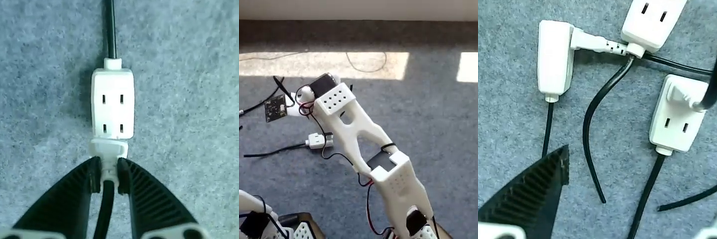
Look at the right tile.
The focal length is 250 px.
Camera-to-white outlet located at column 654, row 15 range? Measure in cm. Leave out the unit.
14.6
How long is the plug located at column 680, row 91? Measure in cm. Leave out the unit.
5.4
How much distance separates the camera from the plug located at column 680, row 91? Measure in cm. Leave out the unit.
14.1
